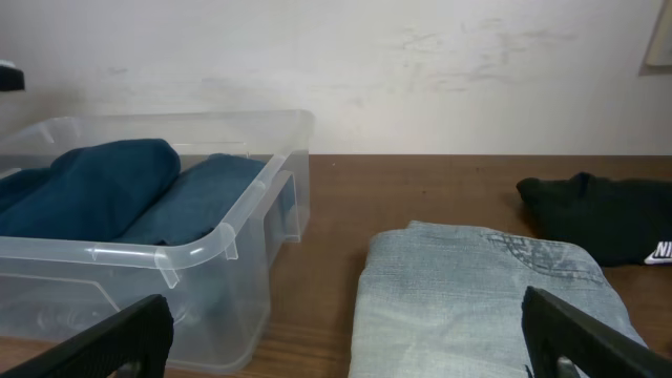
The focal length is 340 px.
Any idea how far point (569, 324) is from point (585, 278), in centimeters?
23.9 cm
Estimate depth: point (569, 324). (in centimeters)
7.4 cm
What is the depth value of point (550, 332), in centimeters?
8.1 cm
Depth to point (333, 169), please. (in centimeters)
59.0 cm
What distance is there between point (333, 169) and point (550, 332), in centimeters?
51.6 cm
How much distance lies between point (23, 326) and point (398, 119), point to point, in centimeters?
54.0 cm
